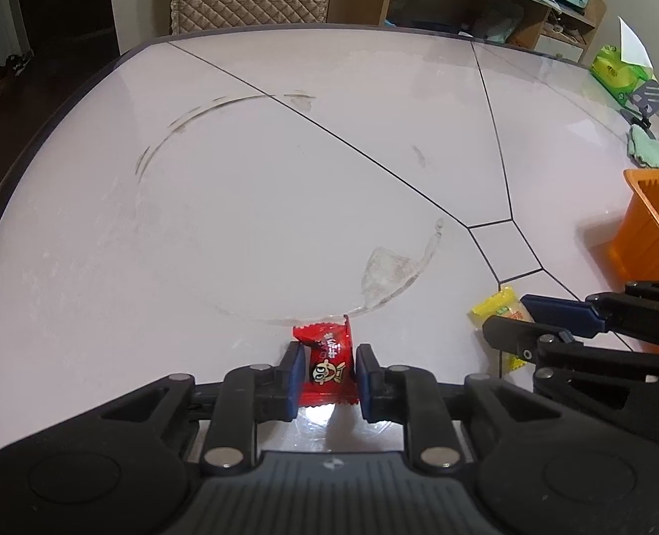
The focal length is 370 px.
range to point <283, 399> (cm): 9.8
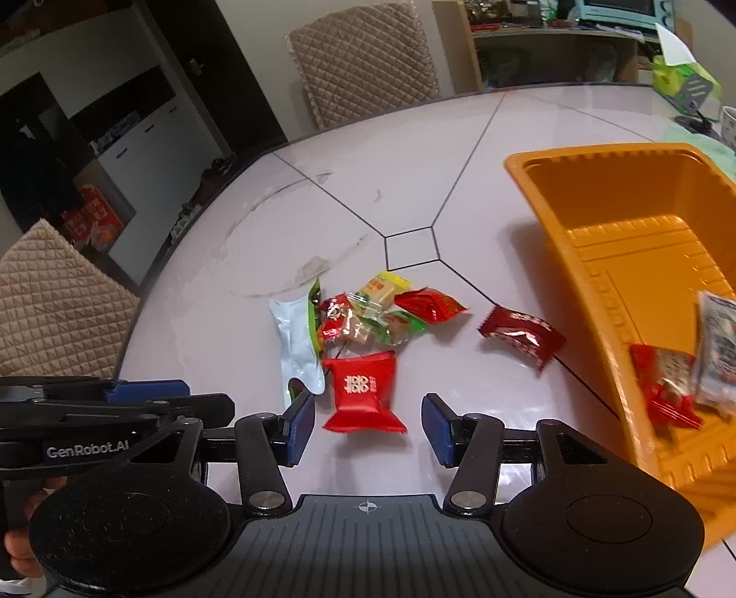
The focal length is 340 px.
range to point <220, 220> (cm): 46.2
